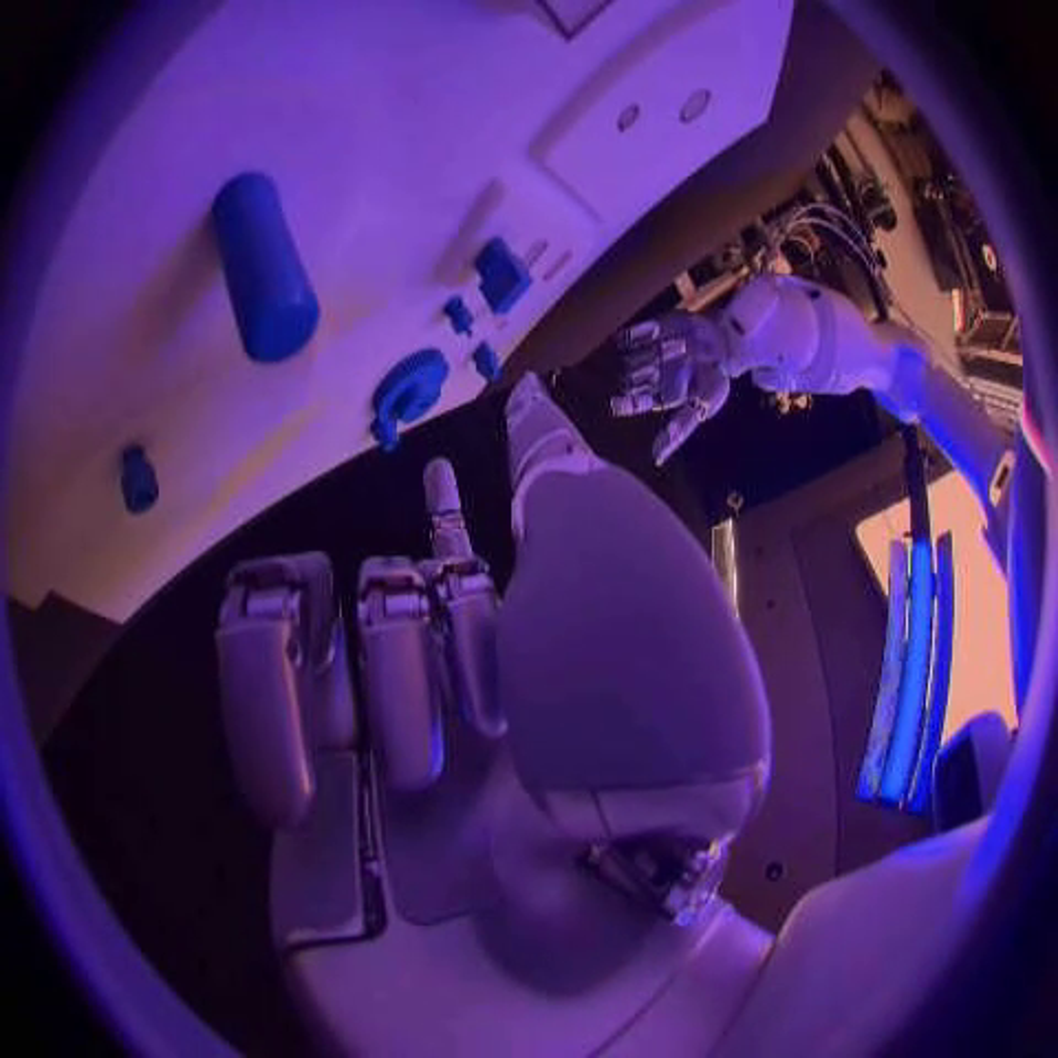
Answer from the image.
Edge to edge, the blue block near 505,276 spans 2.2 cm.
